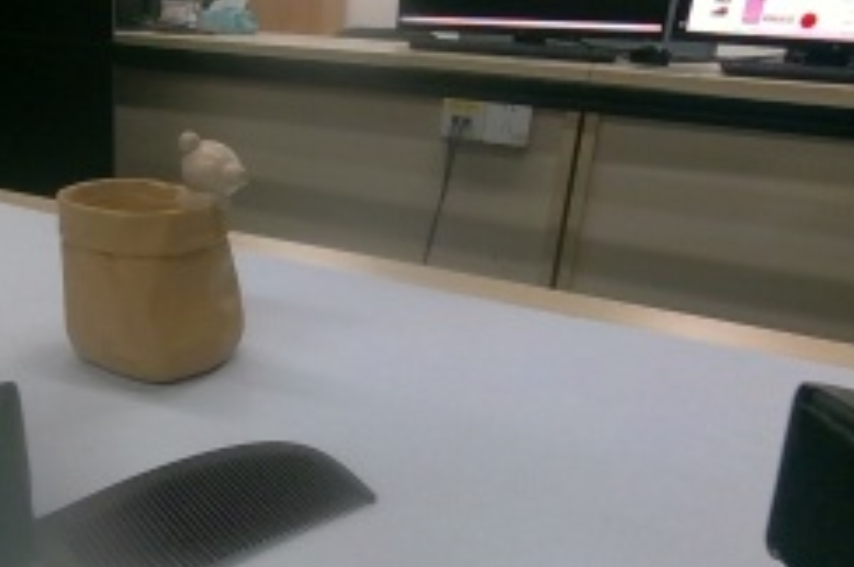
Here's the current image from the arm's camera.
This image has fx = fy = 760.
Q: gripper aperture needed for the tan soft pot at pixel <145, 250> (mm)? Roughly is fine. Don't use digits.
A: seventy-nine millimetres
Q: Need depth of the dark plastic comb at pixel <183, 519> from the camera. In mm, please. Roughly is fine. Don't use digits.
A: two hundred forty-seven millimetres
